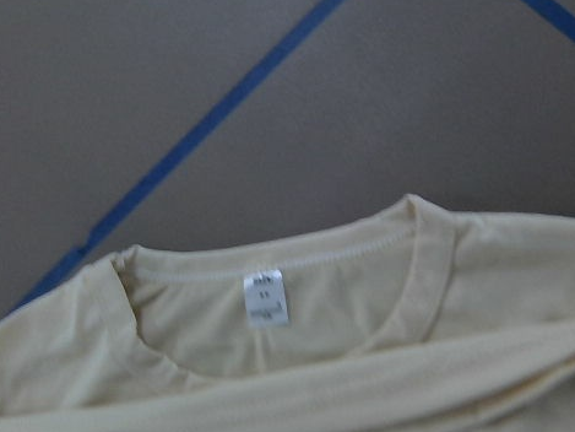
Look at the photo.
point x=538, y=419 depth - 24.1 centimeters
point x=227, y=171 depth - 31.3 centimeters
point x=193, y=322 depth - 29.9 centimeters
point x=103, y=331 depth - 31.4 centimeters
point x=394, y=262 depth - 27.4 centimeters
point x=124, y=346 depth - 30.8 centimeters
